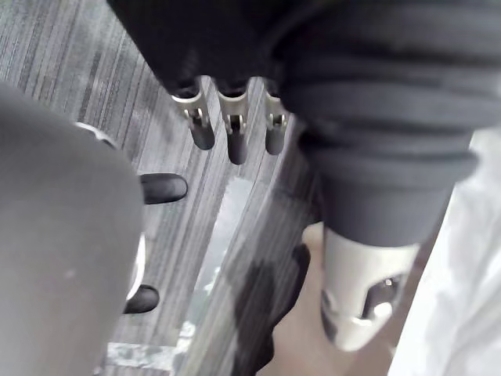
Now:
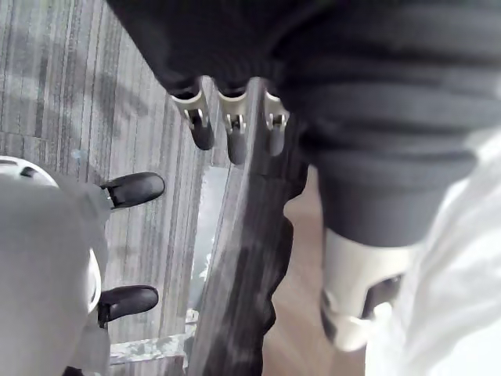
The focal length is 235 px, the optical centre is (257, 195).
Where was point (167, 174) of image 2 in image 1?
[192, 178]
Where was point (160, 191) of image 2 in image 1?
[183, 194]
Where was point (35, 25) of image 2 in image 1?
[95, 22]
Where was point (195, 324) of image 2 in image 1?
[189, 339]
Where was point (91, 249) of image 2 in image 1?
moved
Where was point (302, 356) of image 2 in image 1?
out of view
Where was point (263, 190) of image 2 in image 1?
[285, 210]
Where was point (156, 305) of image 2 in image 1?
[155, 309]
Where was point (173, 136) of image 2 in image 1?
hidden
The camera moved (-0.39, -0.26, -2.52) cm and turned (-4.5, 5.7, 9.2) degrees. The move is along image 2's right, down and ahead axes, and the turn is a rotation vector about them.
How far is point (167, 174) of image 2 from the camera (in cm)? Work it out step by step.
Same point in image 1: (192, 178)
Lens distortion: small
Corrected for the turn = (192, 178) rotated by (4.5, -5.7, -9.2) degrees = (162, 171)
Parallax in x = 162 - 167 = -5 px, too small to triangulate
Estimated depth ≈ 56.0 cm
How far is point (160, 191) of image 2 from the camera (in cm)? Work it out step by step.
Same point in image 1: (183, 194)
Lens distortion: small
Corrected for the turn = (183, 194) rotated by (4.5, -5.7, -9.2) degrees = (156, 189)
Parallax in x = 156 - 160 = -4 px, too small to triangulate
Estimated depth ≈ 54.7 cm
